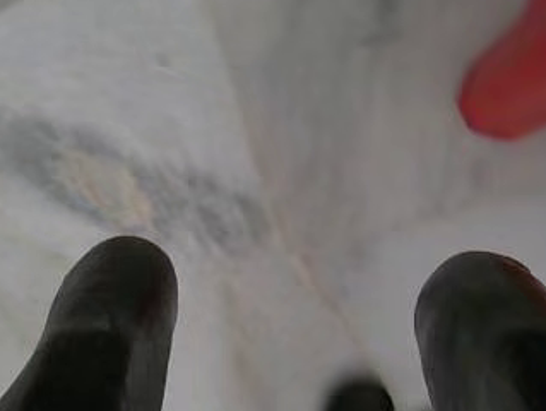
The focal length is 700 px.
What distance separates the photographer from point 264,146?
663 mm

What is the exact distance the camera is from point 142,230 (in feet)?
2.153

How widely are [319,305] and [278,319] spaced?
4.1 centimetres

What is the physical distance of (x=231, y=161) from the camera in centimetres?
66.2

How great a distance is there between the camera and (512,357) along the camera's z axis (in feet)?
0.246

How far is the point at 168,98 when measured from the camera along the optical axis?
2.191 ft

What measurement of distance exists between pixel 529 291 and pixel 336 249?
1.863 feet

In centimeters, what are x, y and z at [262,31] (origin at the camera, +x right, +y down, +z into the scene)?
(-1.1, -16.5, 67.3)

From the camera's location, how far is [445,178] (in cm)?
66.0

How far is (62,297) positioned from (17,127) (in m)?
0.626

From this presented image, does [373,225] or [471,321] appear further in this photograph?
[373,225]

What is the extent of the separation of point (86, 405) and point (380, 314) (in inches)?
23.75

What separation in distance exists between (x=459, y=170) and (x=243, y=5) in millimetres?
258

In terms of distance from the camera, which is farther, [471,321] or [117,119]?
[117,119]

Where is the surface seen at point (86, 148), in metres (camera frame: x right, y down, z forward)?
(-0.181, -0.055, 0.664)

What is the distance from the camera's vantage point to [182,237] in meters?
0.656

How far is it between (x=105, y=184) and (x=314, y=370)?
0.875ft

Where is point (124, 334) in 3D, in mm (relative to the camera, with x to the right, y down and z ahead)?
(-16, 14, 74)

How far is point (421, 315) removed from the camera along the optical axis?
103 mm

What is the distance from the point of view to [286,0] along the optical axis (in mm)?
676
